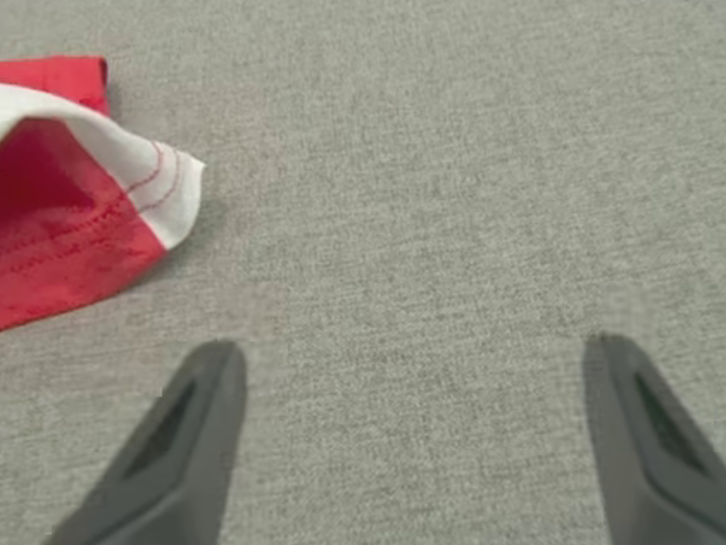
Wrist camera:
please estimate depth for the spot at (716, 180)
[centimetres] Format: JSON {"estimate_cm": 20.3}
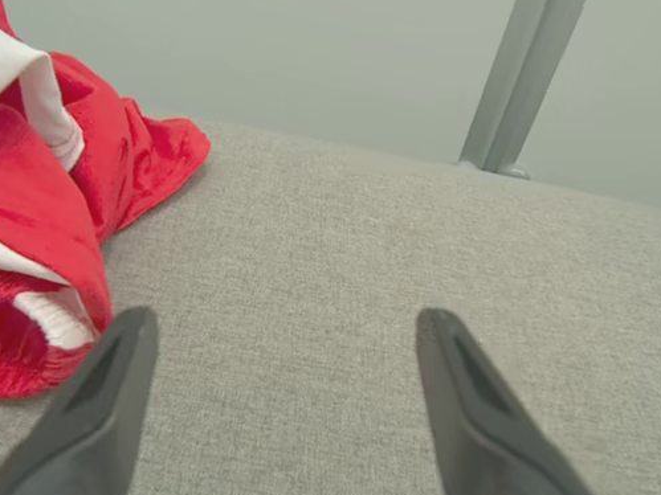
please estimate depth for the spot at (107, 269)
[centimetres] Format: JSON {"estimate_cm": 26.9}
